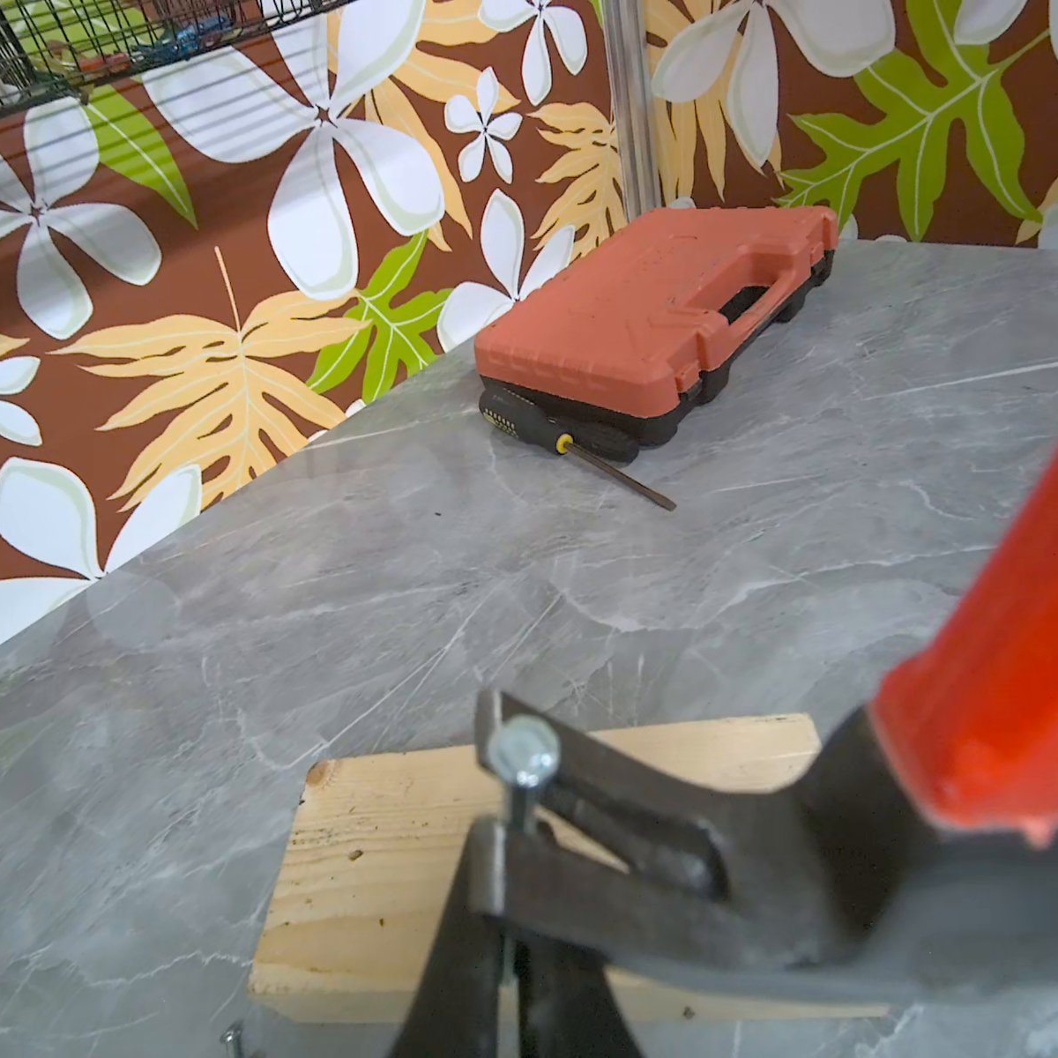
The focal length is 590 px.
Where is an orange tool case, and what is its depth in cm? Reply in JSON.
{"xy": [619, 346], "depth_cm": 41.3}
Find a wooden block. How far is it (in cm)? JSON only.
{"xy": [390, 809], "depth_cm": 23.1}
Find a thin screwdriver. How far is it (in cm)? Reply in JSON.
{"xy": [513, 413], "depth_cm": 45.5}
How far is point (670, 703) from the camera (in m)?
0.28
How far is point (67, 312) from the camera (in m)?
0.44
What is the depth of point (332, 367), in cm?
58.7
